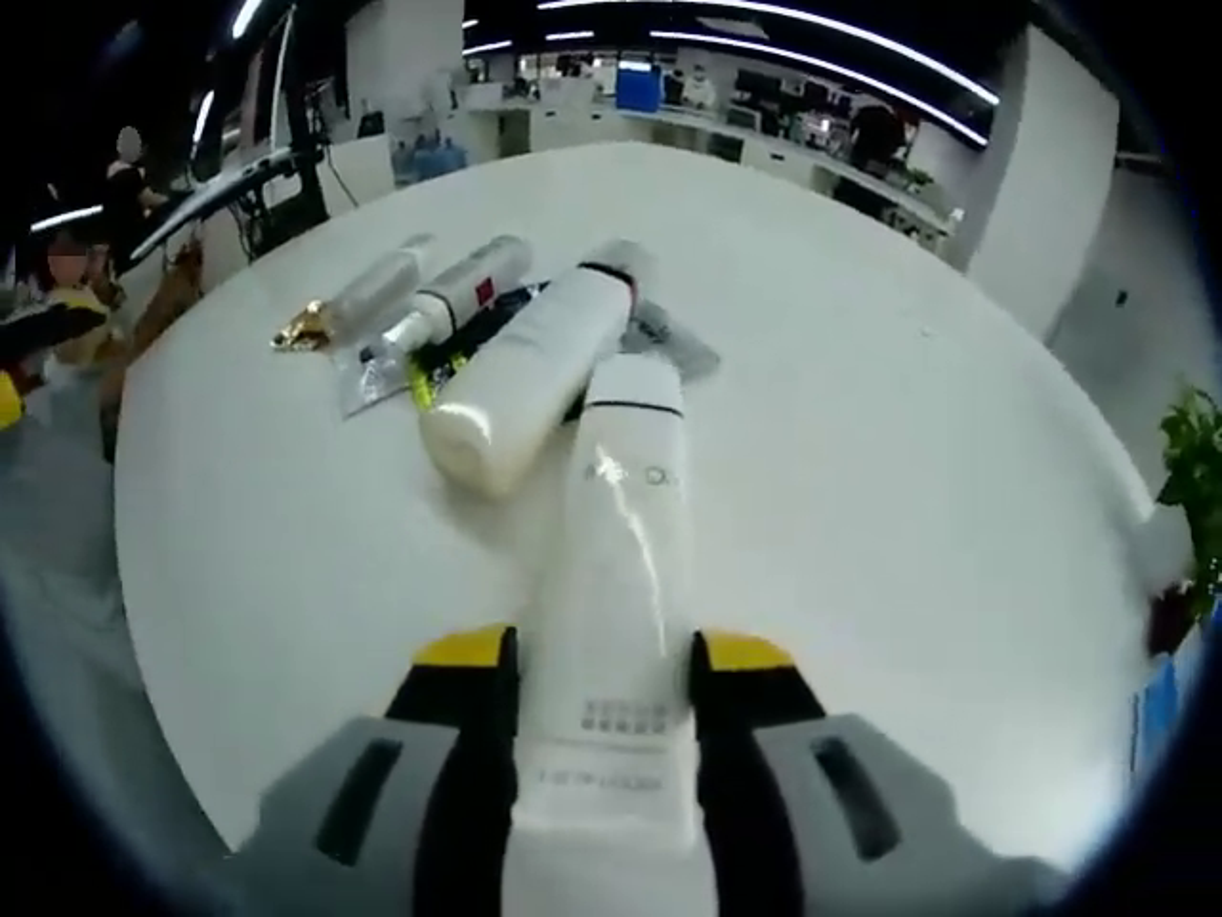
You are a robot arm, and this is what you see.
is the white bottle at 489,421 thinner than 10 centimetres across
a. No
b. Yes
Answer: b
